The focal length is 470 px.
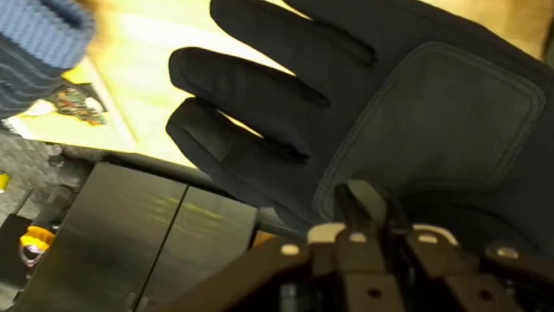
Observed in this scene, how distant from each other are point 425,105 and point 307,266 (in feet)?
0.270

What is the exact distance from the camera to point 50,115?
0.501 meters

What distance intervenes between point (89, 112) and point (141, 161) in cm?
225.5

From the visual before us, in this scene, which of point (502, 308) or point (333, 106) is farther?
point (333, 106)

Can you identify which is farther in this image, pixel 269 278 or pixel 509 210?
pixel 509 210

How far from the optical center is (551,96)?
15.7 centimetres

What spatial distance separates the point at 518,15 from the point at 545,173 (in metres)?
0.167

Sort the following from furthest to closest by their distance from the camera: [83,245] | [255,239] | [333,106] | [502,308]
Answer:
1. [255,239]
2. [83,245]
3. [333,106]
4. [502,308]

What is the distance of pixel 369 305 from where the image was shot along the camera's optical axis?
0.298ft

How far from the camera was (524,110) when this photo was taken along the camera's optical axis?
0.520 ft

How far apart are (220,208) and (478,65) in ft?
8.042

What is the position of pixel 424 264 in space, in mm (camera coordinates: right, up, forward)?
(36, -26, 113)

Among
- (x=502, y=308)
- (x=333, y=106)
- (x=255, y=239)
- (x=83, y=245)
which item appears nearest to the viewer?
(x=502, y=308)

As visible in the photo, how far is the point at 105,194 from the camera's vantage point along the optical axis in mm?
2505

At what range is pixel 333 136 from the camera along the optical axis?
0.180 metres

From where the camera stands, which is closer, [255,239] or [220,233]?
[220,233]

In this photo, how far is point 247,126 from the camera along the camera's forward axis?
0.674 ft

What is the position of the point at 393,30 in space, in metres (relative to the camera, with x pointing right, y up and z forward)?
(0.042, 0.045, 0.171)

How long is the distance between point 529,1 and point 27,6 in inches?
12.77

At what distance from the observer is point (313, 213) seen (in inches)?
7.30

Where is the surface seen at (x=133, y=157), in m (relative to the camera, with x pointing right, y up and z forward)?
(-0.806, -0.011, 2.659)

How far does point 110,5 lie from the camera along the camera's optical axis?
0.368 meters

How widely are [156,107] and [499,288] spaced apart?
1.318 ft
